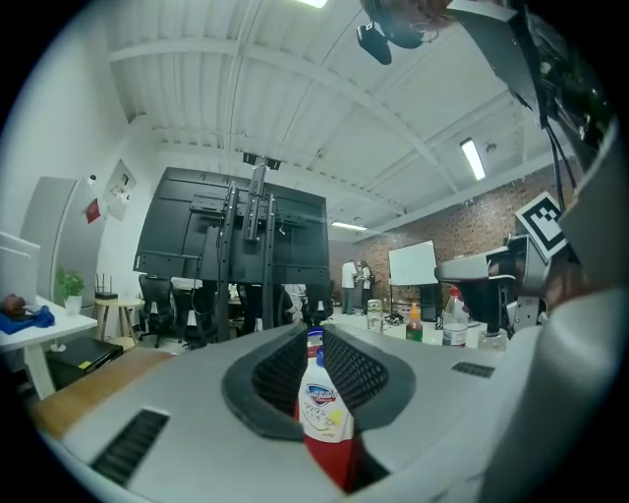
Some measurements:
Depth to the point at (271, 196), please. [metres] Roughly is fine.

0.8 meters

Could you figure out which of the point at (189, 280) and the point at (405, 285) is farther away?

the point at (405, 285)

How much larger is the depth of the point at (421, 203) than that of the point at (188, 306) in metres? Roughly is fine.

2.5 meters

Is the point at (205, 338) set back farther from the camera than the point at (363, 214)?

no

How far is the point at (189, 280) to the point at (188, 306) in metres? Roughly is fine.

0.3 meters

